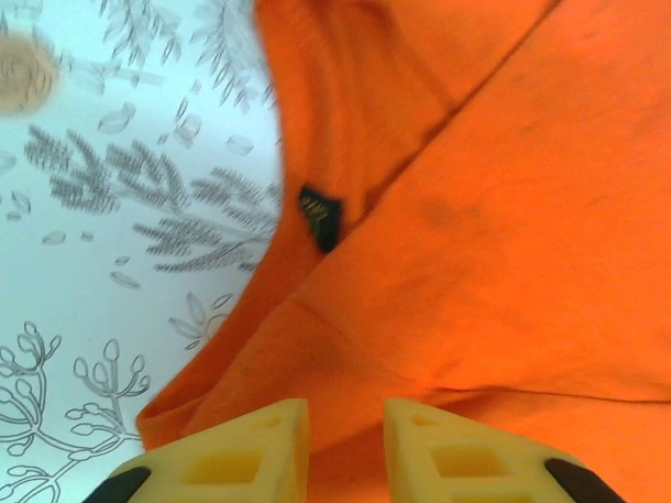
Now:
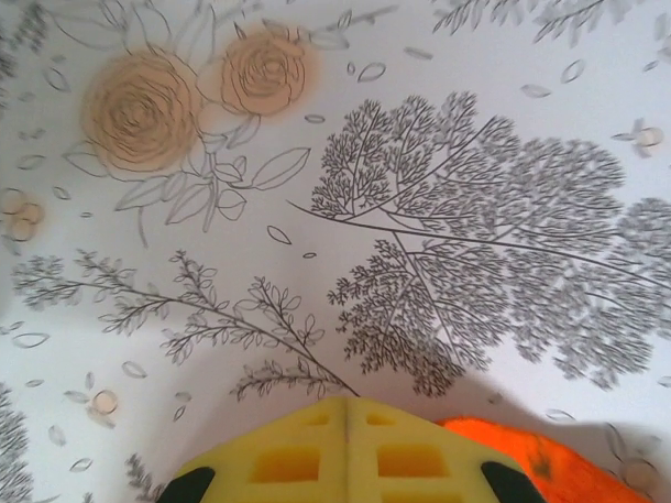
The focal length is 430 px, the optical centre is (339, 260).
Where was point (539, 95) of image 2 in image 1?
out of view
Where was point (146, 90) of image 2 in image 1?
out of view
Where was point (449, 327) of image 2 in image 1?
out of view
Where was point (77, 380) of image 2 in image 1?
out of view
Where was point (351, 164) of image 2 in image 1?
out of view
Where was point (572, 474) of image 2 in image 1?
out of view
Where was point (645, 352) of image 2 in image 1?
out of view
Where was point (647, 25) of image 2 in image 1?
out of view
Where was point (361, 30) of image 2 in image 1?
out of view
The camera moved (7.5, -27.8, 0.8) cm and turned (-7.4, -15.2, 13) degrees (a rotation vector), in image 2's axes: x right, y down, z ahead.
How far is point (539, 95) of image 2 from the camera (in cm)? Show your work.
Same point in image 1: out of view, so can't triangulate
Depth by eye ≈ 12.7 cm
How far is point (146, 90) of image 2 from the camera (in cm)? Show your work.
Same point in image 1: out of view, so can't triangulate
Depth by eye ≈ 13.6 cm
